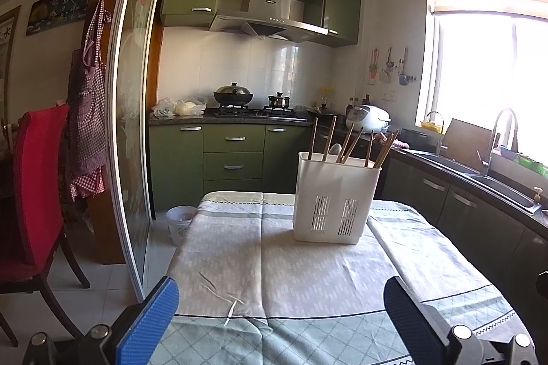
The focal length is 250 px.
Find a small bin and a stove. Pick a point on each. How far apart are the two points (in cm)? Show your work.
Small bin: pixel (333, 202), depth ≈ 43.7 cm
Stove: pixel (249, 113), depth ≈ 193.6 cm
Gap in the image plane ≈ 85.0 cm
Depth gap = 193.6 − 43.7 = 149.9 cm
Straight-line distance = √(gap in the image plane² + depth gap²) = √(85.0² + 149.9²) = 172.3 cm
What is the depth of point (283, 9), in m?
1.638
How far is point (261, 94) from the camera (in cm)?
222.3
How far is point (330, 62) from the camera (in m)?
2.319
